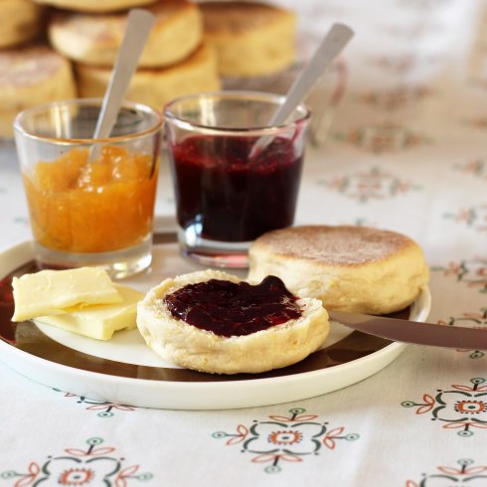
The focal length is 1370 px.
In the real world, how wide is the clear drinking glass at pixel column 89, row 185? [m]
Answer: 0.062 m
Along its longest axis, how long is the muffin with red jam spread at pixel column 231, row 323? [m]
Answer: 0.077 m
Longest side of the split english muffin half at pixel column 343, row 265 — how long? [m]
Answer: 0.078 m
please estimate depth for the split english muffin half at pixel column 343, row 265
[m]
Answer: 0.588 m
